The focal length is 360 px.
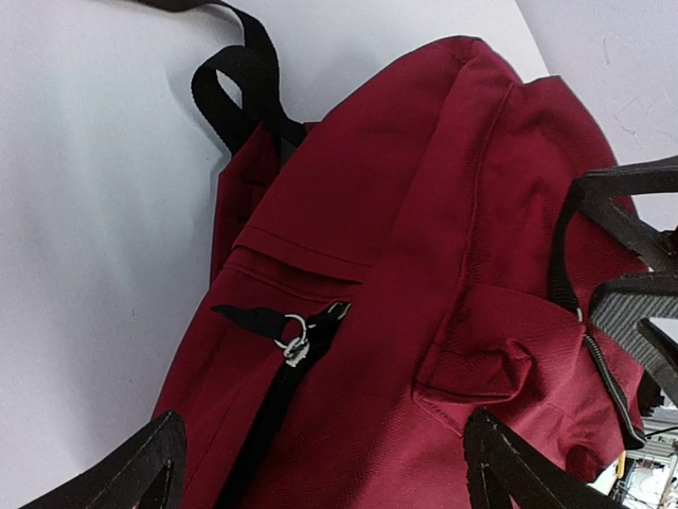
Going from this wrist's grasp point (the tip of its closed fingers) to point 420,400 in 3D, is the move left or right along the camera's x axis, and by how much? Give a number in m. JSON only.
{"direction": "right", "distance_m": 0.028}

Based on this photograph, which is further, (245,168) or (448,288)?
(245,168)

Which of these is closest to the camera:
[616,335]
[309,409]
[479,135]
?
[616,335]

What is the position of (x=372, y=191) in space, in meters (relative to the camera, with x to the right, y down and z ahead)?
(0.019, -0.025, 0.161)

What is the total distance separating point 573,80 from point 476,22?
9.66 inches

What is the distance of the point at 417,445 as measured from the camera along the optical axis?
4.23 inches

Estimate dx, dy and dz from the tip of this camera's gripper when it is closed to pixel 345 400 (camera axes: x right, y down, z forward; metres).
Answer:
(0.005, -0.002, 0.018)

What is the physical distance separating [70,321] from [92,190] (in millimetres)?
77

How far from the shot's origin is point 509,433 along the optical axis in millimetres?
76

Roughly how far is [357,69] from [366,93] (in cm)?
11.8

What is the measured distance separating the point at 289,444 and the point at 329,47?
27.9 centimetres

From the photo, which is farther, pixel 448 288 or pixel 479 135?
pixel 479 135

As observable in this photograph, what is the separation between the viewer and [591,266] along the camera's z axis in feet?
0.376

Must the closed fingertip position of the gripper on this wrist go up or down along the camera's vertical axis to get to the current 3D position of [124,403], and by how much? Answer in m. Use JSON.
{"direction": "down", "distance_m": 0.041}

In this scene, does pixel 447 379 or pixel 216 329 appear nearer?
pixel 447 379

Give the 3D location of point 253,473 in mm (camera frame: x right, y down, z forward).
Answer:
(-27, 78, 107)

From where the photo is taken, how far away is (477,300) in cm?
11.3

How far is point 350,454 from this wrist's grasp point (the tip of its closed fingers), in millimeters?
17

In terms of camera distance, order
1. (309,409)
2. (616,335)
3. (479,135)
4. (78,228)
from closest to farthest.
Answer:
(616,335), (309,409), (479,135), (78,228)

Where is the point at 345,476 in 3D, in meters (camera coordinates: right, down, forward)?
(0.005, 0.072, 0.098)

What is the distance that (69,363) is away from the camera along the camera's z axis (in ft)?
0.537

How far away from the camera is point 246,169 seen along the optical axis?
21.3 cm

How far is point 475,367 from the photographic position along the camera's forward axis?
4.03 inches

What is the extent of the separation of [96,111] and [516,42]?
0.547 m

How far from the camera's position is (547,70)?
1.582 feet

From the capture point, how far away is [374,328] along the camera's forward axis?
121 mm

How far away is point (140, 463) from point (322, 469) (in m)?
0.060
